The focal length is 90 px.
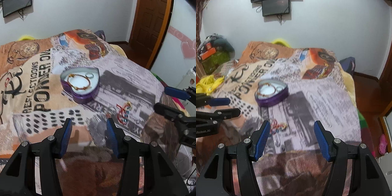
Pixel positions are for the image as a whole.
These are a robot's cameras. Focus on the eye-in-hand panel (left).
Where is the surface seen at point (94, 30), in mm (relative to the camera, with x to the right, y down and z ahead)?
(-37, -1181, 1306)

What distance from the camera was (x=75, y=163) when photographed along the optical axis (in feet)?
0.349

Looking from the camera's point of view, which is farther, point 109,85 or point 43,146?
point 109,85

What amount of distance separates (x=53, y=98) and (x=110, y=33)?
1.879 meters

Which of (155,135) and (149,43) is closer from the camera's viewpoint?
(155,135)

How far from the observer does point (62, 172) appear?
0.092m

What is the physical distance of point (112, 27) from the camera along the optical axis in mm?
1424

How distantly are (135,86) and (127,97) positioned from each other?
5.1cm

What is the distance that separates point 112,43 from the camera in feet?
5.827

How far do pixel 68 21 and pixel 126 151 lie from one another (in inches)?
59.89

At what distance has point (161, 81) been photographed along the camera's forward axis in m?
0.293

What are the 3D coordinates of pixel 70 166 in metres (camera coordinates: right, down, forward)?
(-0.036, 0.099, 0.101)

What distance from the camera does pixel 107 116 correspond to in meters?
0.189

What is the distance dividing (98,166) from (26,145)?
0.108 m

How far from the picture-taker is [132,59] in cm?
151.7

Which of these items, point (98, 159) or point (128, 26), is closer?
point (98, 159)

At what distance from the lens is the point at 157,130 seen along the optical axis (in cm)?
16.8
